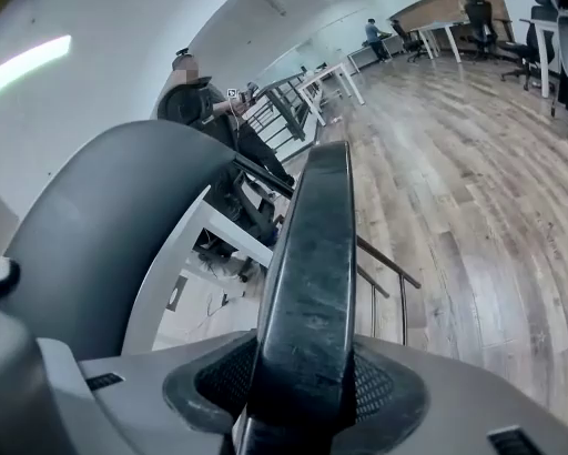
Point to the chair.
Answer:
(124, 231)

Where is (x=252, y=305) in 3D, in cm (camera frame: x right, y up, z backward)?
(-24.8, -59.1, -118.3)

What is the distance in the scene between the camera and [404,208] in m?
0.817

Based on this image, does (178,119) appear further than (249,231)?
No

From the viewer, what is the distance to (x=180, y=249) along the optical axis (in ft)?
1.293

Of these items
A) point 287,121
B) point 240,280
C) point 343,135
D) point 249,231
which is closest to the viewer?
point 249,231

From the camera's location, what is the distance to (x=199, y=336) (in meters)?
1.385

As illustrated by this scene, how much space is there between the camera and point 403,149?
1.088 m

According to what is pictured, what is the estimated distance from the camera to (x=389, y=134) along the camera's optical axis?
1.305 meters

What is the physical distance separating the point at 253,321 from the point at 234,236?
2.737 ft

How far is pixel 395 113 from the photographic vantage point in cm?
146.8

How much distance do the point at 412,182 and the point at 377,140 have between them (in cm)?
73.4

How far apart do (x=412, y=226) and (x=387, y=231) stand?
13.1cm

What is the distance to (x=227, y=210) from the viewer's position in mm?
918

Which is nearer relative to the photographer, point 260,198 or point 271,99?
point 260,198

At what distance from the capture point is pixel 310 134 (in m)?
2.446

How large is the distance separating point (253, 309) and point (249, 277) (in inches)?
12.21

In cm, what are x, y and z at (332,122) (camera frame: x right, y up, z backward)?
(73.9, 168.9, -242.4)
